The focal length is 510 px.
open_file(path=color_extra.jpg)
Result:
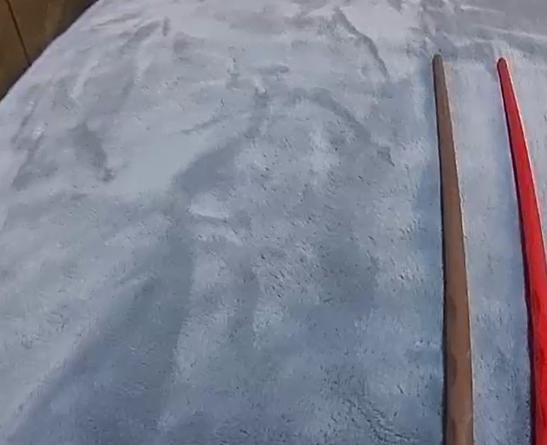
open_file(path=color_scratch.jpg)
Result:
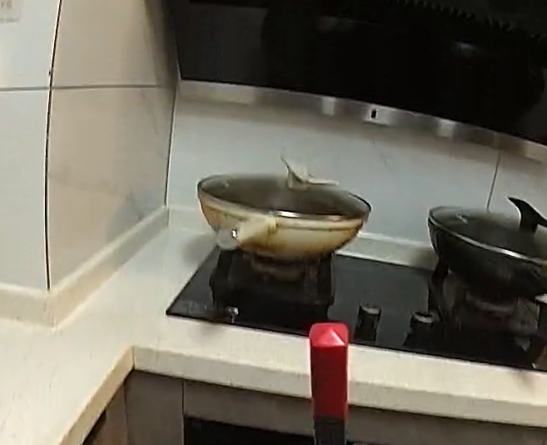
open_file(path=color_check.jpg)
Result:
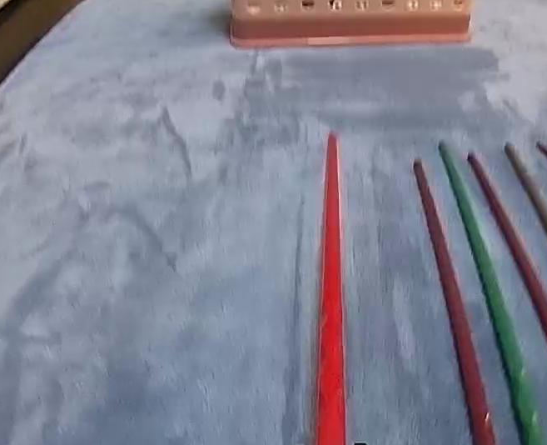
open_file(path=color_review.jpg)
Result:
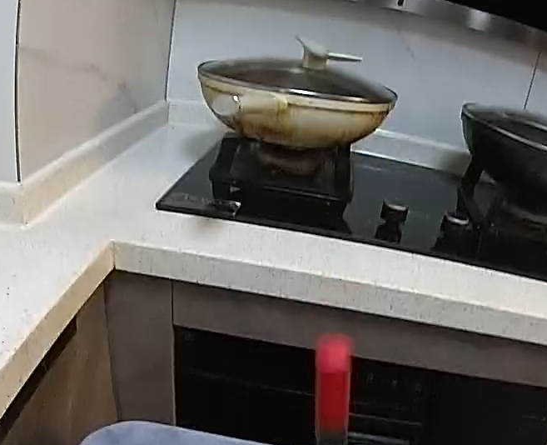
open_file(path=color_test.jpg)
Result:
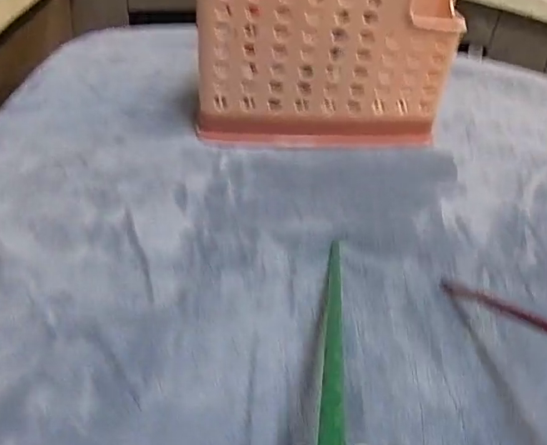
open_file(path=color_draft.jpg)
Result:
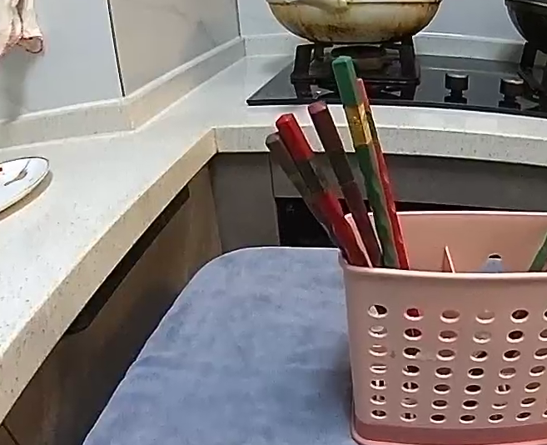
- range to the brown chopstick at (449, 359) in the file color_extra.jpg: 0.129 m
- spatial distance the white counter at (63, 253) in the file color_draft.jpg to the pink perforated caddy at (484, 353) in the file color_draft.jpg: 0.377 m
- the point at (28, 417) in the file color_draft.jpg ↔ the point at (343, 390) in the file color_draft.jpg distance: 0.268 m
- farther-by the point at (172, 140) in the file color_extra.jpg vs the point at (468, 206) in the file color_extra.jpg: 0.035 m
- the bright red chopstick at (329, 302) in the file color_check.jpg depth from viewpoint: 0.190 m
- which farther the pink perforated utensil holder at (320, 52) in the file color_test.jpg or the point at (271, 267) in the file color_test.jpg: the pink perforated utensil holder at (320, 52) in the file color_test.jpg
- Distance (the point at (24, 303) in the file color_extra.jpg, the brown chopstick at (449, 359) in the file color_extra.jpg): 0.135 m
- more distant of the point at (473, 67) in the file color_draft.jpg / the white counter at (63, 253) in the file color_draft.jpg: the point at (473, 67) in the file color_draft.jpg
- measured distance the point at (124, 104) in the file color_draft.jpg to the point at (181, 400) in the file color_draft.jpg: 0.525 m
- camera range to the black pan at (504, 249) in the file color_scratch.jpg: 0.805 m
